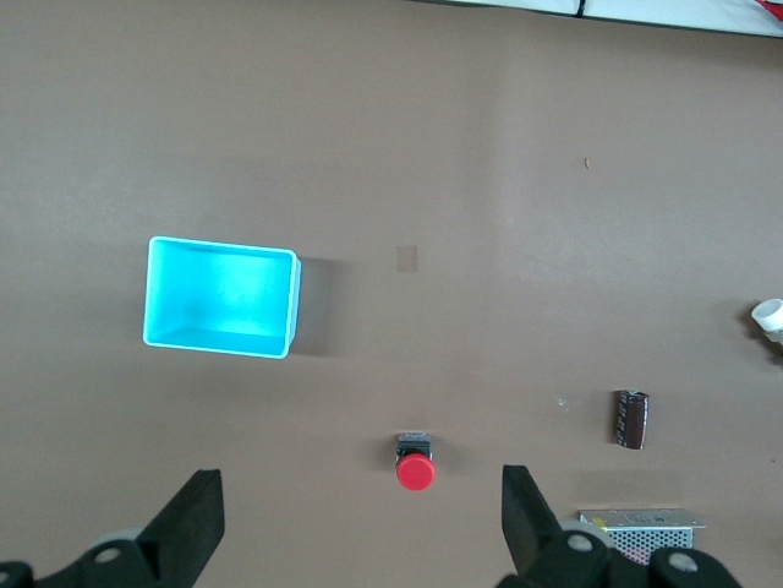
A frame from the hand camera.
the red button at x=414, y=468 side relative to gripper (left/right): right
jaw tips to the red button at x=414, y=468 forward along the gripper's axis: 31 cm
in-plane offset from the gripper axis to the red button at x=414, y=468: right 3 cm, down 14 cm
